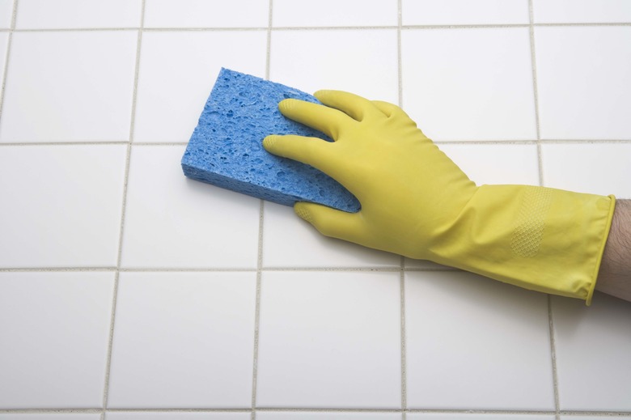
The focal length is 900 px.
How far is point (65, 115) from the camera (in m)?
0.733
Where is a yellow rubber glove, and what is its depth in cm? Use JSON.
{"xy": [442, 200], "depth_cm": 66.0}
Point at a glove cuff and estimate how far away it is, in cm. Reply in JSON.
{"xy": [531, 237], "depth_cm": 64.4}
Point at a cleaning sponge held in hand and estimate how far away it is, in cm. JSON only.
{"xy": [245, 151], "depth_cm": 69.8}
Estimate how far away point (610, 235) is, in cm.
64.0
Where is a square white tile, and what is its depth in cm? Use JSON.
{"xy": [184, 340], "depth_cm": 67.9}
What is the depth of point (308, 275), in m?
0.689
